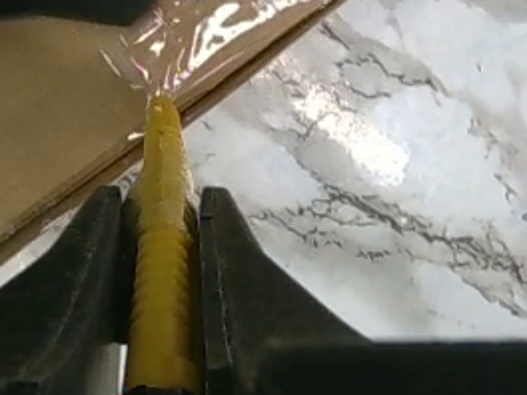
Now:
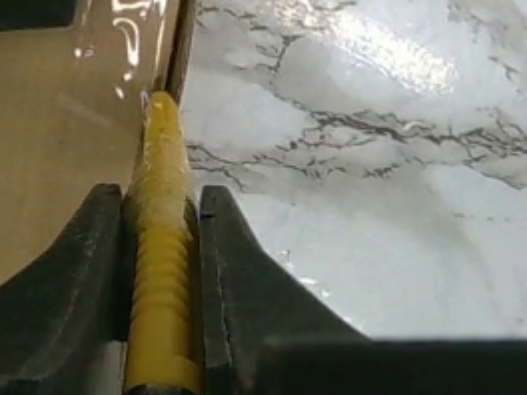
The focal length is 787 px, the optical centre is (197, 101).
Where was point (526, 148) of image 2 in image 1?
[506, 265]
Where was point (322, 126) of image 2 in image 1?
[331, 200]
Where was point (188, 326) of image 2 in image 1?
on the gripper
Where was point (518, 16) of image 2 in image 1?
out of view
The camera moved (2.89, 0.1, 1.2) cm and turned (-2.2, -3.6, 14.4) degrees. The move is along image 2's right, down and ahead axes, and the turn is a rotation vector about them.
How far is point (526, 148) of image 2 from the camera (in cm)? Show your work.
Same point in image 1: (506, 265)
Lens distortion: small
Corrected for the turn = (506, 265) rotated by (2.2, 3.6, -14.4) degrees = (591, 148)
Parallax in x = 591 - 526 = 65 px
Pixels from centre = 591 - 197 = 394 px
Depth = (focal length × move right - pixels from centre × move ahead) / parallax = (787 × 2.89 - 394 × 1.2) / 65 = (2274.43 - 472.8) / 65 = 1801.63 / 65 = 27.7 cm
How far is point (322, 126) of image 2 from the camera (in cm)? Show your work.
Same point in image 1: (331, 200)
Lens distortion: small
Corrected for the turn = (331, 200) rotated by (2.2, 3.6, -14.4) degrees = (398, 128)
Parallax in x = 398 - 322 = 76 px
Pixels from centre = 398 - 197 = 201 px
Depth = (focal length × move right - pixels from centre × move ahead) / parallax = (787 × 2.89 - 201 × 1.2) / 76 = (2274.43 - 241.2) / 76 = 2033.23 / 76 = 26.8 cm
